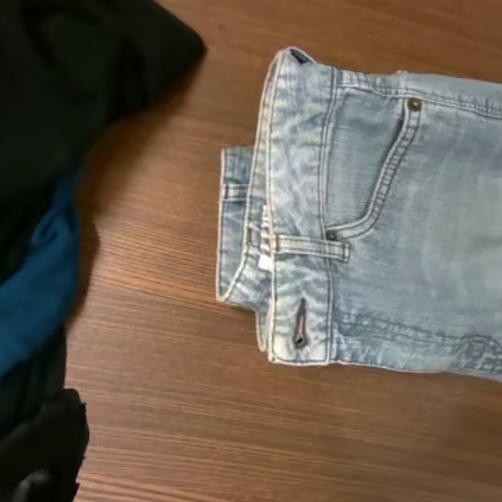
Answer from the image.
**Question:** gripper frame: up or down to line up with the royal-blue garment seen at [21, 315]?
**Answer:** Go down.

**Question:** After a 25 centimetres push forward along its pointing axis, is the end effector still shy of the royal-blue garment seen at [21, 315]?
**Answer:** no

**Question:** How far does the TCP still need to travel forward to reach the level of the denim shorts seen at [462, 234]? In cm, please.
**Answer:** Looks like 23.2 centimetres.

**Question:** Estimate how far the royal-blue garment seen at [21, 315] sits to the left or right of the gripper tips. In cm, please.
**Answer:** That's 17.5 centimetres to the left.

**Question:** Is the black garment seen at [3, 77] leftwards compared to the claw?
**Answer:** yes

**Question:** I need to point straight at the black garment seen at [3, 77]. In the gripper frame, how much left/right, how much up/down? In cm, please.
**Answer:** It's 17.5 centimetres to the left and 4.9 centimetres up in the gripper's frame.

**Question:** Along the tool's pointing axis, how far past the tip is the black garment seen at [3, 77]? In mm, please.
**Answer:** Around 203 millimetres forward.

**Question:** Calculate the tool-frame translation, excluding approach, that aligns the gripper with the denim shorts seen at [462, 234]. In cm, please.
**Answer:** In gripper coordinates, pointing the fingers straight at the denim shorts seen at [462, 234] calls for a shift of 11.2 centimetres to the right and 6.2 centimetres down.

